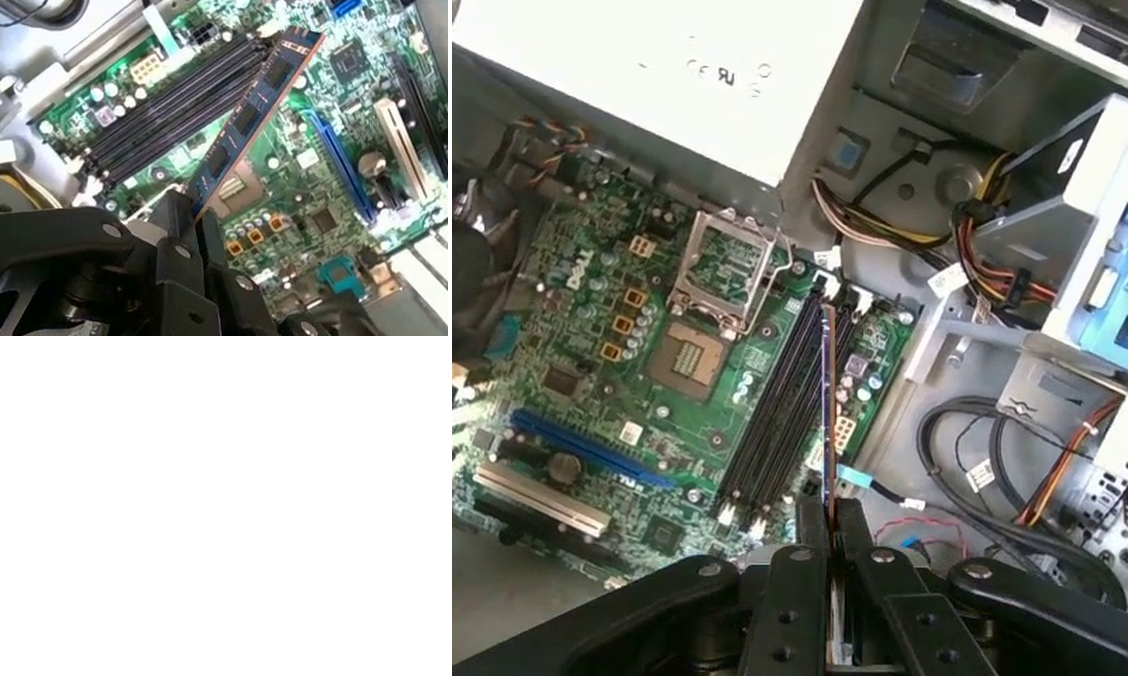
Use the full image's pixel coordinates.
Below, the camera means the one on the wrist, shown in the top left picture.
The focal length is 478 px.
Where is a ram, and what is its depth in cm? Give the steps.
Location: (257, 98)
Endpoints: (192, 196), (308, 30)
Size in pixels = √((308 − 192)² + (196 − 30)²) = 203 px
True size ≈ 6.1 cm
Distance = focal length × true size / size in pixels = 478 × 6.1 / 203 = 14.4 cm
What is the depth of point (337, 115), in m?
0.328
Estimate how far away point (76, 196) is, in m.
0.352
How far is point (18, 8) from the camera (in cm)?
29.0
